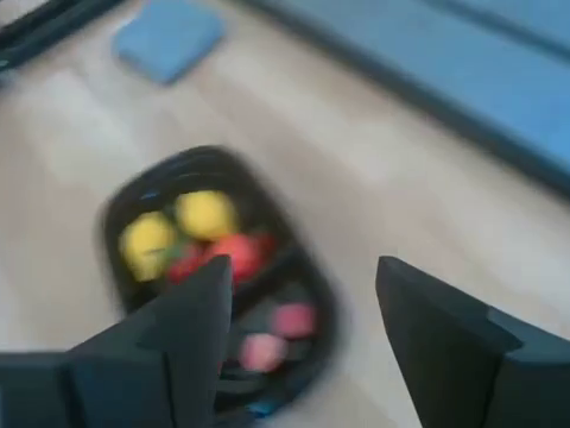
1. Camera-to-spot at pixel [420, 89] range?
404 mm
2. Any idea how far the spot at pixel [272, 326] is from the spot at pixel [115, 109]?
349 mm
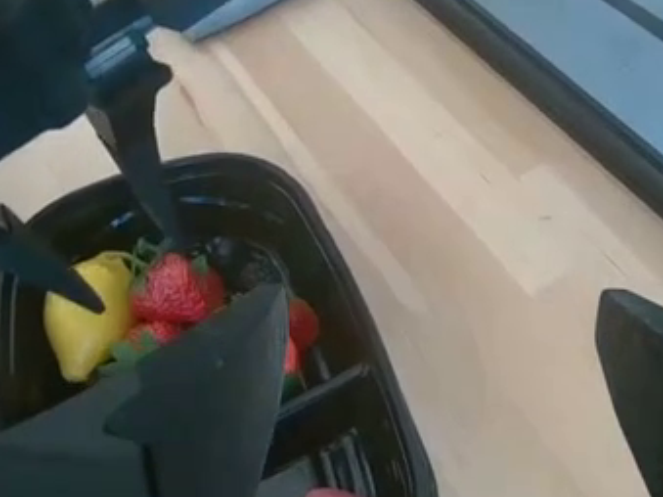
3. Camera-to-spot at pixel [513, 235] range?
356 mm
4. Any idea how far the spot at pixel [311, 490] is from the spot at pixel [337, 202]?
165 mm
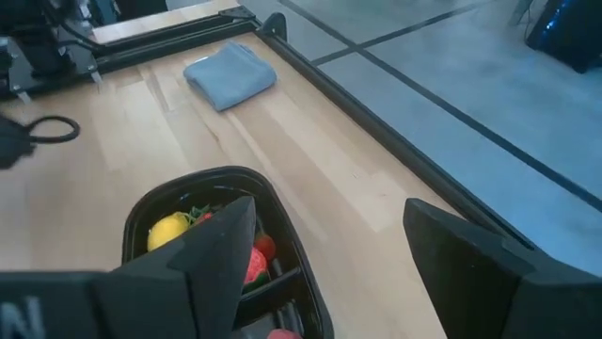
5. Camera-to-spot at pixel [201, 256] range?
68 mm
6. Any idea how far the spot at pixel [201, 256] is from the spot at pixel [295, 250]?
225 mm
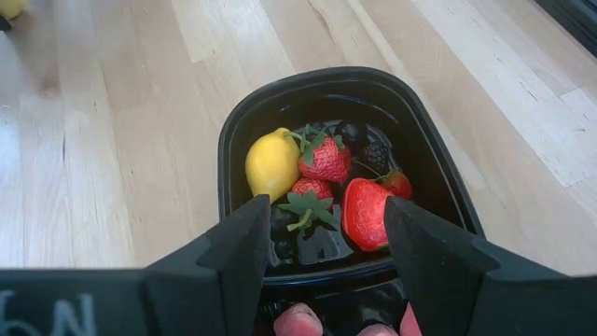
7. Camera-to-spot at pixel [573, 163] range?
232 mm
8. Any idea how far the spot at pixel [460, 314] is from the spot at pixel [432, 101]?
238 mm
